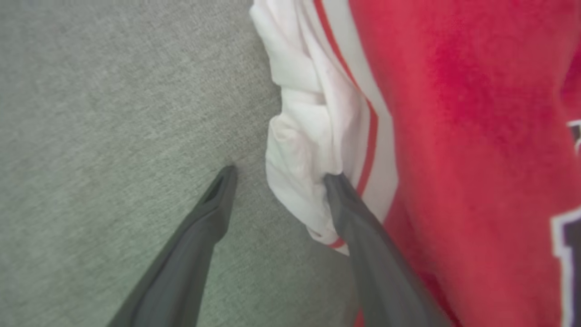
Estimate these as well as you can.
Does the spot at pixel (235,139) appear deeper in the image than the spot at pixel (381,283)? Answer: Yes
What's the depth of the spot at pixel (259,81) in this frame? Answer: I'd say 10.1 cm.
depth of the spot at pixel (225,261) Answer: Roughly 9.7 cm.
